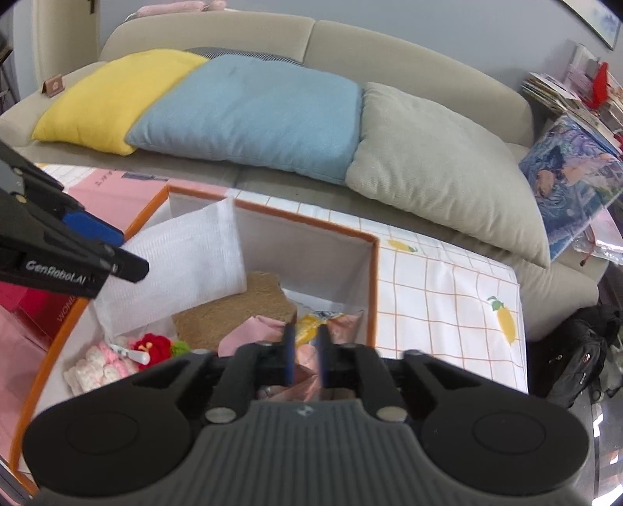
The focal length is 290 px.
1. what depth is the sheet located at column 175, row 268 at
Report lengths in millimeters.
227 millimeters
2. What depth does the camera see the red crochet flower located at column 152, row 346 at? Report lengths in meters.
0.191 meters
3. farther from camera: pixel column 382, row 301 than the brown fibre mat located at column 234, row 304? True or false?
True
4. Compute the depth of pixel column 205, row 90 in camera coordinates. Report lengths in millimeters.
463 millimeters
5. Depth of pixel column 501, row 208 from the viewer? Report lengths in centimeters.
42.0 centimeters
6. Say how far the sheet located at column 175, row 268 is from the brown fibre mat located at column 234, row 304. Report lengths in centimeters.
7.0 centimeters
